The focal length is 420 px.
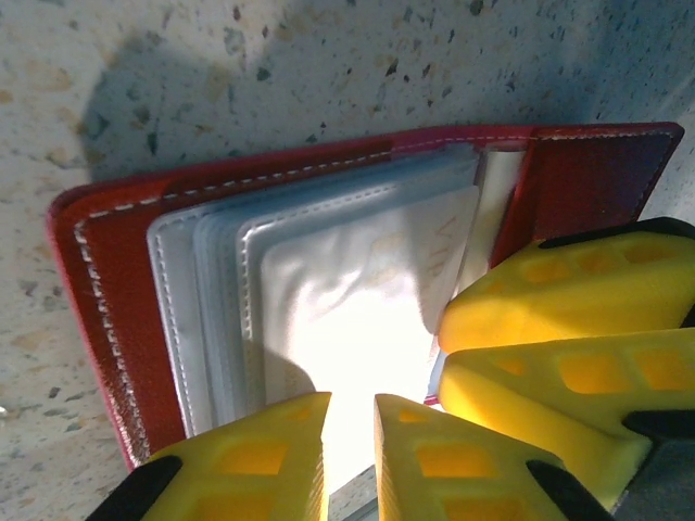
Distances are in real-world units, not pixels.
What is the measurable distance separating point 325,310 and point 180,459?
0.107 ft

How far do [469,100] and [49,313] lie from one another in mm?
90

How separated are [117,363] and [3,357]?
15 millimetres

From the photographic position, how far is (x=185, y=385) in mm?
74

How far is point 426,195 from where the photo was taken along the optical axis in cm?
8.2

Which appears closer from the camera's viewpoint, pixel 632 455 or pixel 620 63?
pixel 632 455

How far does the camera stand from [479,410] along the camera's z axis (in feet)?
0.286

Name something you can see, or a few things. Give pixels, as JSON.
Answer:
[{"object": "clear pockets", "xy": [206, 315]}]

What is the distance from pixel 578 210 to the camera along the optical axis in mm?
130

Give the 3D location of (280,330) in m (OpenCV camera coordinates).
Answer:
(-0.011, 0.012, 0.072)

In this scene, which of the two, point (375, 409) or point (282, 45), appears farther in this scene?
point (375, 409)

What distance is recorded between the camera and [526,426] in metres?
0.078

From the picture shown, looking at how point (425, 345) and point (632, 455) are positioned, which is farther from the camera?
point (425, 345)

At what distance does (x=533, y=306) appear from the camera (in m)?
0.105

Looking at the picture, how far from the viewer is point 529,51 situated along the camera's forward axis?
99mm

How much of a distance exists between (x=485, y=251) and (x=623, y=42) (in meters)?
0.075

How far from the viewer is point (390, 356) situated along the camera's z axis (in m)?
0.100

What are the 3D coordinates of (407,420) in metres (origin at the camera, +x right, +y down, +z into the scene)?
(0.011, 0.029, 0.076)
